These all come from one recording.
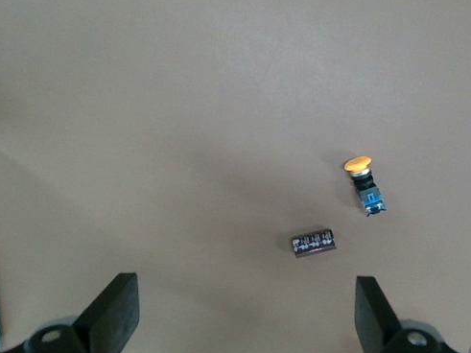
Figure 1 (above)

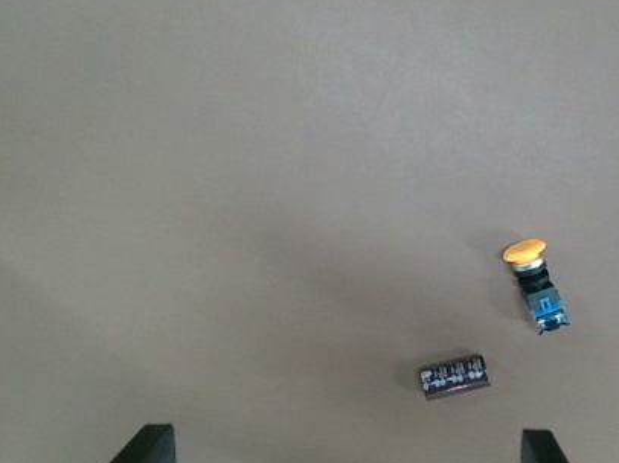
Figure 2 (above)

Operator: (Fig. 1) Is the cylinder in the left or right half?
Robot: Right
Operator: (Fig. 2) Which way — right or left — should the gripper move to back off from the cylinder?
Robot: Left
